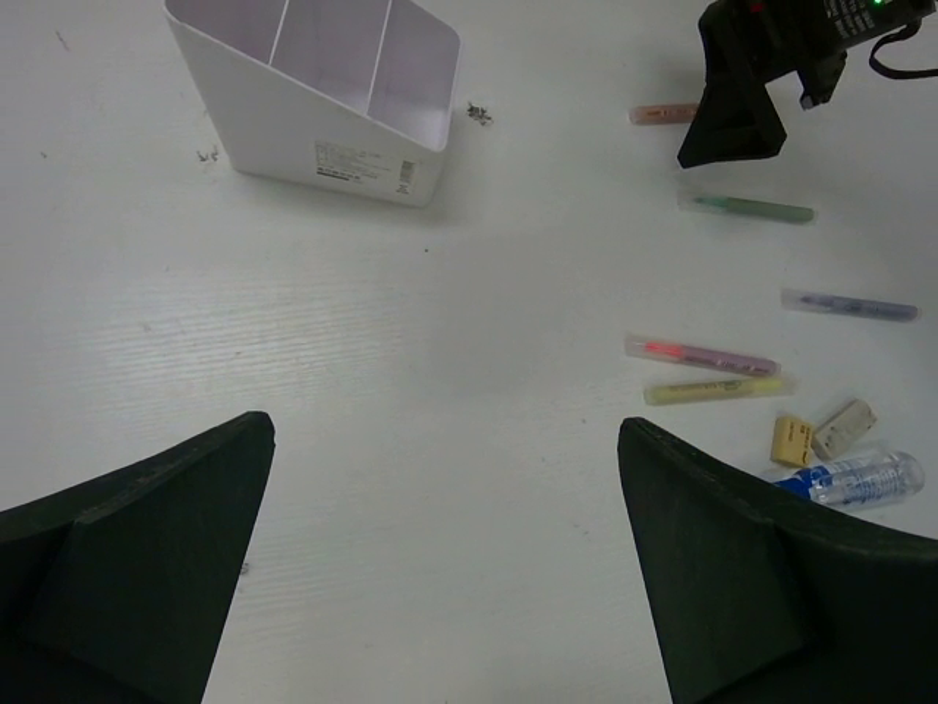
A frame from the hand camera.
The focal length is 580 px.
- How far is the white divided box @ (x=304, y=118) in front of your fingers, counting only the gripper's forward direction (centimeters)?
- 22.9 centimeters.
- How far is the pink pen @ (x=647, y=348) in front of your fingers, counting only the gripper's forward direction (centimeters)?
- 18.5 centimeters.
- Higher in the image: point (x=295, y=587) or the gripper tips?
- The gripper tips.
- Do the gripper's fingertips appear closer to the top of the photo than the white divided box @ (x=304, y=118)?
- No.
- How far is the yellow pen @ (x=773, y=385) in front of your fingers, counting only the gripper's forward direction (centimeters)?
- 17.1 centimeters.
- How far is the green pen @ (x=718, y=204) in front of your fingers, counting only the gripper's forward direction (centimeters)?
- 30.1 centimeters.
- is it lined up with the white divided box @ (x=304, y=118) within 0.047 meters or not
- No.
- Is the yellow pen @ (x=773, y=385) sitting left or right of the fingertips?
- Right.
